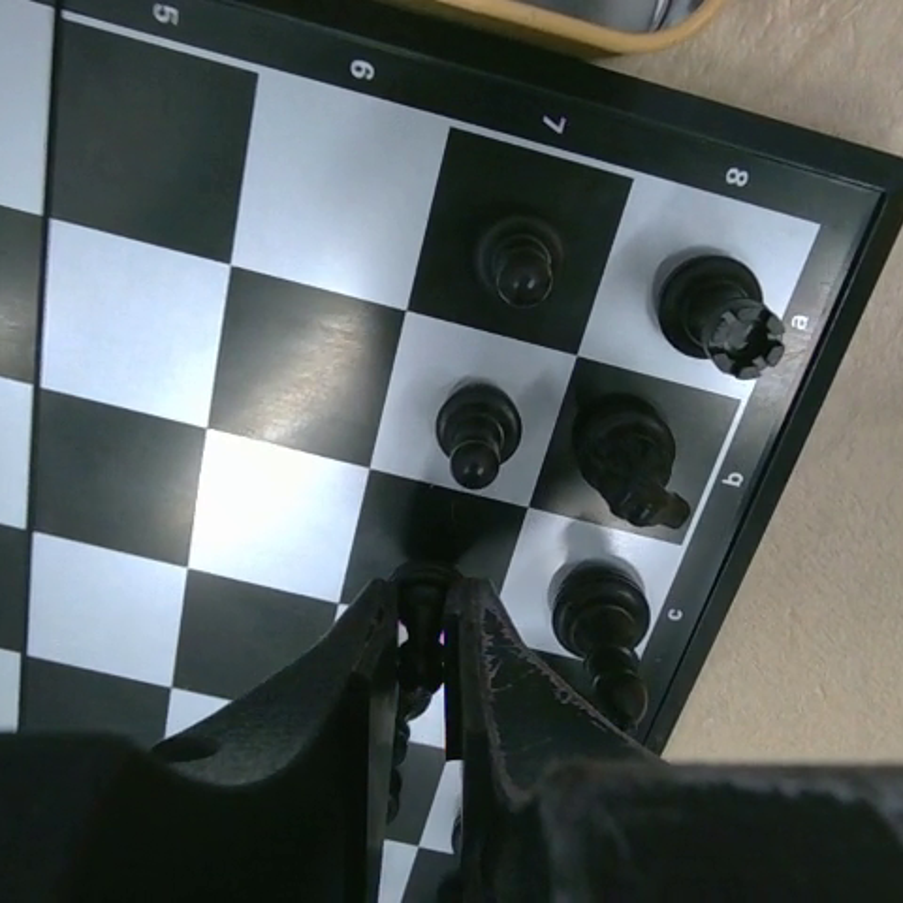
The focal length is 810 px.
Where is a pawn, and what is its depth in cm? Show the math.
Location: (480, 422)
Endpoints: (450, 467), (505, 393)
Apparent size = √((505 − 450)² + (467 − 393)²) = 92 px
True size ≈ 1.7 cm
Distance = focal length × true size / apparent size = 810 × 1.7 / 92 = 15.0 cm
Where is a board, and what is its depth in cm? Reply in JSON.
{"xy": [81, 318], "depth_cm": 14.4}
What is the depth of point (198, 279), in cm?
14.1
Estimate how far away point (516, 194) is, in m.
0.14
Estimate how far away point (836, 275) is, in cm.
13.9
